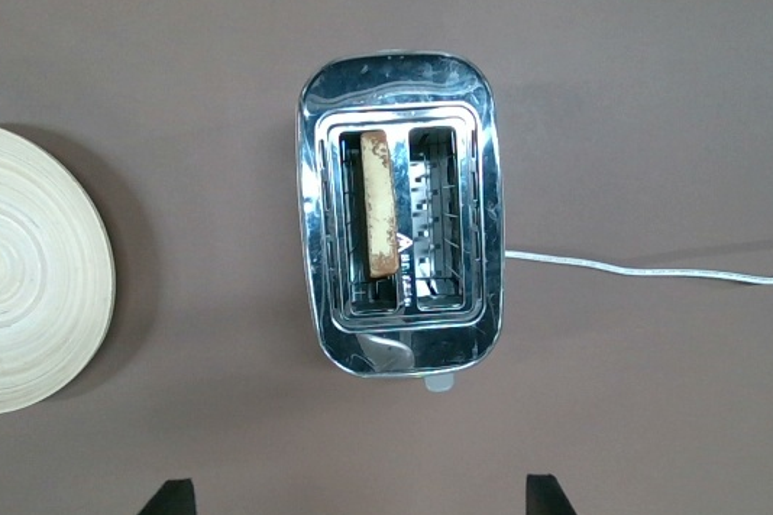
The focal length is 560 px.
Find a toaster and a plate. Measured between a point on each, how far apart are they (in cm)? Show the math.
Toaster: at (400, 175), depth ≈ 42.2 cm
Plate: at (23, 269), depth ≈ 59.4 cm
Gap across the image ≈ 40.8 cm
Depth gap = 59.4 − 42.2 = 17.2 cm
Distance = √(gap across the image² + depth gap²) = √(40.8² + 17.2²) = 44.3 cm
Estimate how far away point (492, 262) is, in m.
0.43
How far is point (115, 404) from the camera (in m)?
0.63
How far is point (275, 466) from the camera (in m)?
0.64
